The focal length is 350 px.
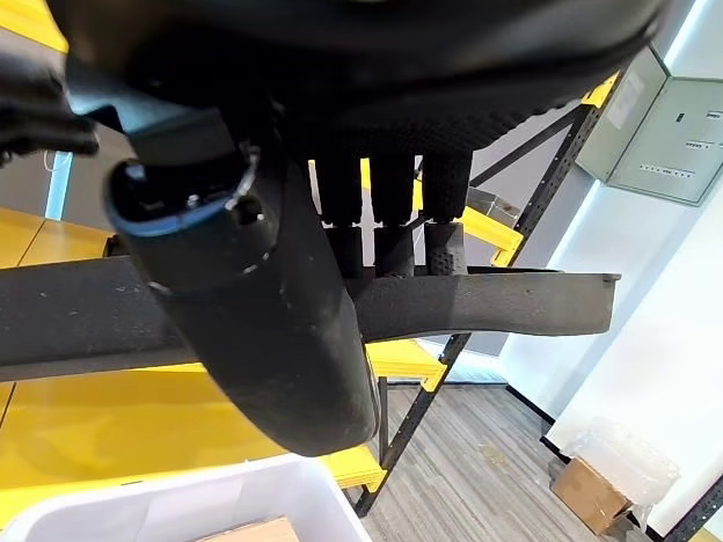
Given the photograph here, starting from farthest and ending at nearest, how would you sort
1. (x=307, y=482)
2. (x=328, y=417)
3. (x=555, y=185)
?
(x=555, y=185), (x=307, y=482), (x=328, y=417)

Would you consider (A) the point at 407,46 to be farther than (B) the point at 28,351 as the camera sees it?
No

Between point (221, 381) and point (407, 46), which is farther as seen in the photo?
point (221, 381)

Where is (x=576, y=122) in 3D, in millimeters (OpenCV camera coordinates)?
(458, -317, 760)

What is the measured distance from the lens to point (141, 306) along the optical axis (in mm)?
102

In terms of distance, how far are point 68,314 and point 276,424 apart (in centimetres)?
7.0

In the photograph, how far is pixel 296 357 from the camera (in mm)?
71

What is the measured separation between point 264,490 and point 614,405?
1.690 meters

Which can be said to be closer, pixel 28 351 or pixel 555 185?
pixel 28 351

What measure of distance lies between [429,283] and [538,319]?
3.8 cm

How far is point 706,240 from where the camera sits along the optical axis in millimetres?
1551

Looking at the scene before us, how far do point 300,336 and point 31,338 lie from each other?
0.091 m

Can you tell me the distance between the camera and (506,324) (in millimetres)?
111

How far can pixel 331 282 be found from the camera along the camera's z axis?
7.2 centimetres

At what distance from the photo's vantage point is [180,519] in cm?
46.5

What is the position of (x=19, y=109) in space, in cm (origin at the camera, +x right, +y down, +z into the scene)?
(-15.3, -7.2, 15.6)

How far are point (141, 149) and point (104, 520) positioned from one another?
1.819 feet

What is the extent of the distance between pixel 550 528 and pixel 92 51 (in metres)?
1.949

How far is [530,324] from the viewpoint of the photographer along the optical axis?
0.113 metres

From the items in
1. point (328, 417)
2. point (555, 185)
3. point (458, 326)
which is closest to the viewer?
point (328, 417)

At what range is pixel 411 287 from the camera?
0.109 m

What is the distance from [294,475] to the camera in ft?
1.862

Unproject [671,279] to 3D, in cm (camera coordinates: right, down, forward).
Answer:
(141.7, 4.1, 160.2)
